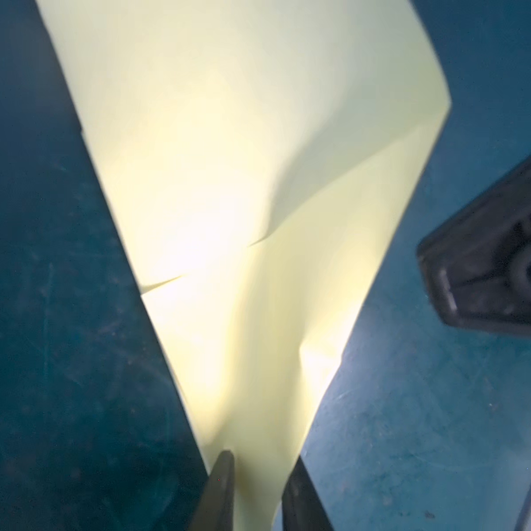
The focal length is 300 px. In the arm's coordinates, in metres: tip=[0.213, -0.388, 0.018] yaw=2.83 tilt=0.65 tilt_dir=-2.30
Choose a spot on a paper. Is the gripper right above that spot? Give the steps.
Paper: pixel (263, 115)
Spot straight below the gripper: (256, 446)
Gap right in the image ≈ 0.002 m
Gap up in the image ≈ 0.102 m
Image right, in the arm's axes = (cos(yaw), sin(yaw)) = (cos(2.83), sin(2.83)) = (-0.952, 0.307)
Image up, in the arm's axes = (-sin(yaw), cos(yaw)) = (-0.307, -0.952)
Move = gap right × image right + gap up × image up = 0.002 × (-0.952, 0.307) + 0.102 × (-0.307, -0.952) = (-0.033, -0.096) m
Goal = tip + move = (0.213, -0.388) + (-0.033, -0.096) = (0.180, -0.484) m
Length of the move = √((-0.033)² + (-0.096)²) = 0.102 m
Lined up (within 0.02 m)? 0.102 ≥ 0.02, so no
